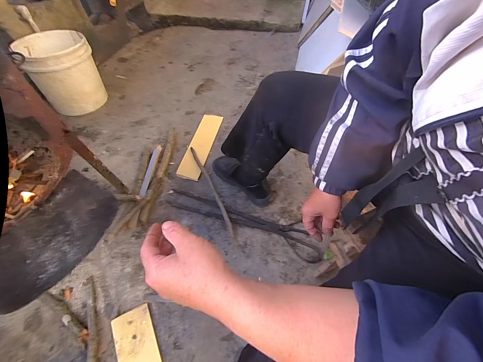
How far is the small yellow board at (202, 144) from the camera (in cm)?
92.1
